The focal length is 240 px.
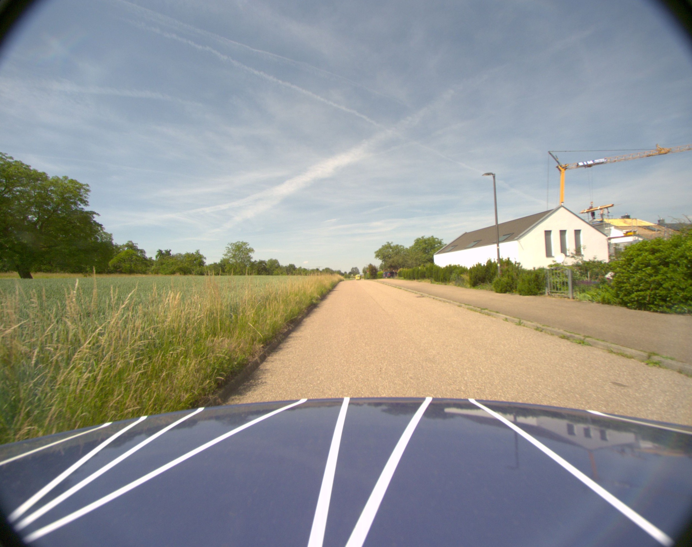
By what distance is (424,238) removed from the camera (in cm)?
5145

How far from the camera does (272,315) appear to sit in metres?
6.28

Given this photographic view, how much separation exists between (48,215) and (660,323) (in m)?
49.8

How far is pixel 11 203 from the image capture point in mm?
26816

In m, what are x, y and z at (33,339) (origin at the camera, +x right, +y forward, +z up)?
(-2.61, 2.02, -0.53)

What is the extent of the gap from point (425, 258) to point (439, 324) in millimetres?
45346

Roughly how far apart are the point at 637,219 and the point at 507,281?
42404 millimetres

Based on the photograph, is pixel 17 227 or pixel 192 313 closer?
pixel 192 313

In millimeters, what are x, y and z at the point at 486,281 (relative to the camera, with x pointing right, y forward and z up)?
(8352, 14539, -319)

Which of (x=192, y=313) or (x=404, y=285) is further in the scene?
(x=404, y=285)

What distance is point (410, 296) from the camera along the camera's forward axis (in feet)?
51.4

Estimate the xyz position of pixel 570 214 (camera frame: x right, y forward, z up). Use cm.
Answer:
(1958, 2129, 543)

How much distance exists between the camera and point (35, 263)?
28822 mm

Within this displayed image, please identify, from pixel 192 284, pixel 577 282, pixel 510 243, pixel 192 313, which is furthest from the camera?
pixel 510 243

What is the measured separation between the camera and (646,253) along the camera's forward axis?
6.34 meters

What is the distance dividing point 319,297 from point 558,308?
1010 cm

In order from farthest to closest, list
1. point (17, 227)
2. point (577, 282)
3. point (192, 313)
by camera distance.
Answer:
point (17, 227) → point (577, 282) → point (192, 313)

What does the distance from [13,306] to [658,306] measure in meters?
16.2

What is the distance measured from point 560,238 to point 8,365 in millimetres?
28763

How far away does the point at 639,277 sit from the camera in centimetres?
633

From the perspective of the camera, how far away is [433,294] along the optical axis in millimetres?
14585

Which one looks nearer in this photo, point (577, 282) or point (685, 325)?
point (685, 325)

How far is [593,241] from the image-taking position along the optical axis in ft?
71.6
